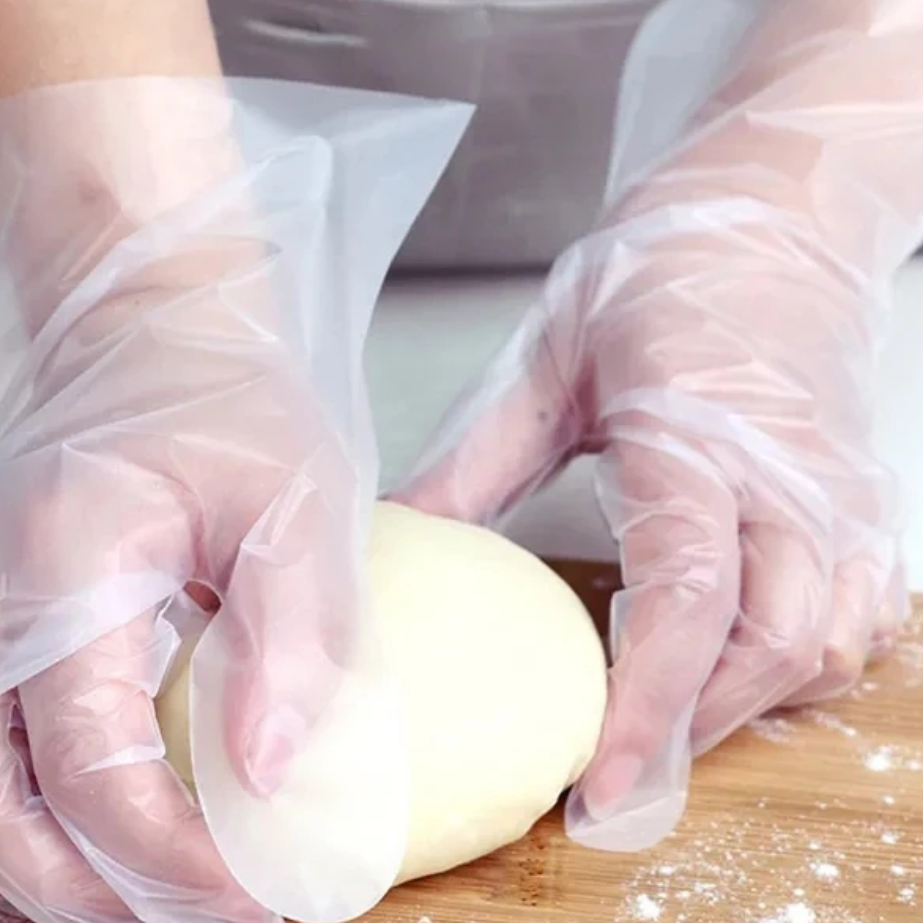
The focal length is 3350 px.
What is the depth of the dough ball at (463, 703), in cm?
62.0
